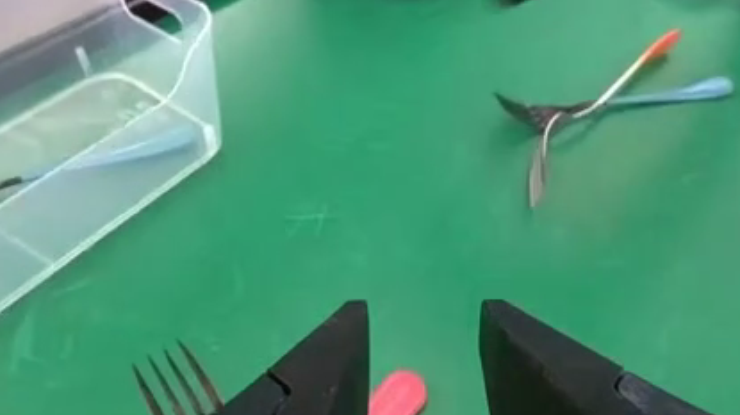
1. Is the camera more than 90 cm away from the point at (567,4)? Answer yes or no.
no
